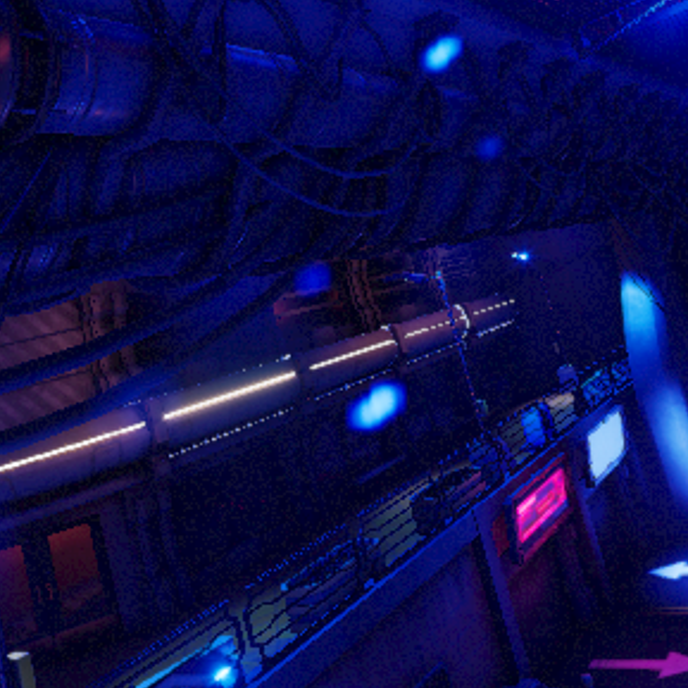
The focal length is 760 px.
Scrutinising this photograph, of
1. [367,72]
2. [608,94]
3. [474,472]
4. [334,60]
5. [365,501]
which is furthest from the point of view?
[365,501]

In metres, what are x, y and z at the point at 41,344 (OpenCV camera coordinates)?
(-6.62, -0.19, 17.92)

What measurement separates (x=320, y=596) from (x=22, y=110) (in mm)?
11534

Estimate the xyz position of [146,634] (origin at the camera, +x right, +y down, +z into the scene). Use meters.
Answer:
(-4.05, 5.88, 18.02)

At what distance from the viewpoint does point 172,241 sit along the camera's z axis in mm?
6836

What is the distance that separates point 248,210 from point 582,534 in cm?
1768

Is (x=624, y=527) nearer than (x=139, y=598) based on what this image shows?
No

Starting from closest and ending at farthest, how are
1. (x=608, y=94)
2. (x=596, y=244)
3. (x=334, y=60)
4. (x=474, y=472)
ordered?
(x=334, y=60) < (x=608, y=94) < (x=474, y=472) < (x=596, y=244)

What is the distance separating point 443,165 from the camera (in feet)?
35.1

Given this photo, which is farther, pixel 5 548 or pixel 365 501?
pixel 365 501

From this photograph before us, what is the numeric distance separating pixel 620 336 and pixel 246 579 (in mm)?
19552

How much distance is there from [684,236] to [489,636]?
1963cm

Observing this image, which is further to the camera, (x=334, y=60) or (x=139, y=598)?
(x=139, y=598)

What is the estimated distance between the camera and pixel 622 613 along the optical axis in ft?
72.4

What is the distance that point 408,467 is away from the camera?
86.0 feet

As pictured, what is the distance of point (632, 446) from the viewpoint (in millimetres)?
26075

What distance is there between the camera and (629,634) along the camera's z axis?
20.8 meters

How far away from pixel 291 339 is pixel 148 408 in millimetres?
6581

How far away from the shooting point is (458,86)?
33.6ft

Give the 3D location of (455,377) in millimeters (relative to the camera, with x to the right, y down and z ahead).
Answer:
(4468, 1084, 30102)

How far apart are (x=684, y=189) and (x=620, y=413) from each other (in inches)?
300

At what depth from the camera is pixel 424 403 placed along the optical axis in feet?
94.1

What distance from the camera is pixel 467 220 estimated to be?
1130cm
